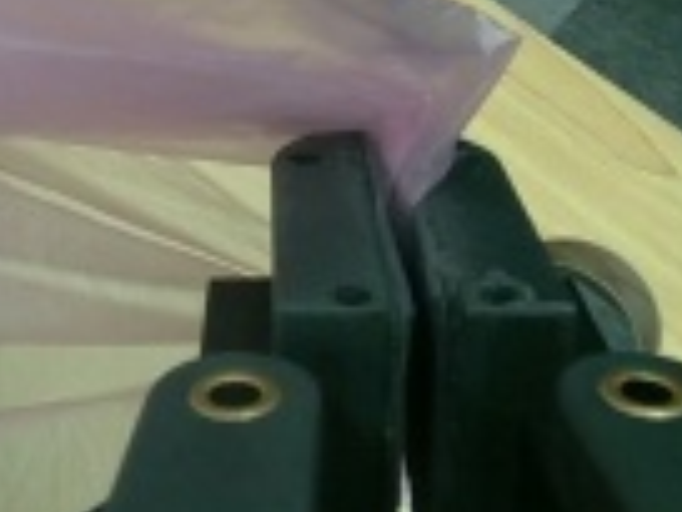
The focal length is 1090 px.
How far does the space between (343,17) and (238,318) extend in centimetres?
5.7

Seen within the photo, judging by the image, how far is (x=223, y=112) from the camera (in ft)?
0.444

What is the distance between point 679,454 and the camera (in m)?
0.065

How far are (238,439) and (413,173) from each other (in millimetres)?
49

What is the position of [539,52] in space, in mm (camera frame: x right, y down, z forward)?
(69, -71, 378)

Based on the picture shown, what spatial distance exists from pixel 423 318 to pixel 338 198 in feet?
0.051

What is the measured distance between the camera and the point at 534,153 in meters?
0.357

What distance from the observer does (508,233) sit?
0.089m

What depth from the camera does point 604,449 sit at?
66 mm

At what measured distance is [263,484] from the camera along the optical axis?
0.063m

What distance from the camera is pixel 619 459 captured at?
0.214ft

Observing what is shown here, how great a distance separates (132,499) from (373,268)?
1.14 inches

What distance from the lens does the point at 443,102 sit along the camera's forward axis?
0.126m

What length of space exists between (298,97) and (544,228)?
0.224 m

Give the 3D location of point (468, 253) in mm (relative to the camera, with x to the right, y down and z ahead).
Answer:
(10, 0, 87)

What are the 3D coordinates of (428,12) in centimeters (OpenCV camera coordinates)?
(1.0, -2.9, 12.9)

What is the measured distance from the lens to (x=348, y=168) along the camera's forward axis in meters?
0.104
